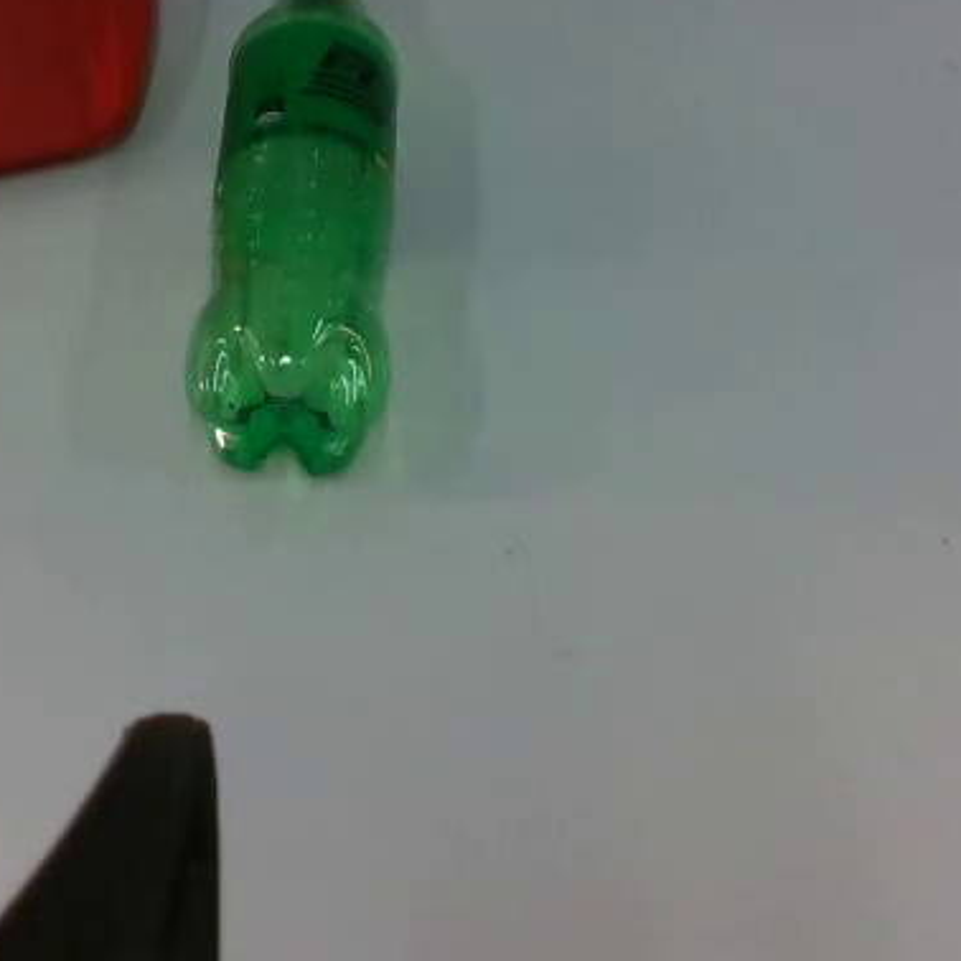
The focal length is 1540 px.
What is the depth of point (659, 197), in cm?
55.7
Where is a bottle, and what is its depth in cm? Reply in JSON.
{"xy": [291, 349], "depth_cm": 45.3}
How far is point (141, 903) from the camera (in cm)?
8.4
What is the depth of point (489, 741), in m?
0.425
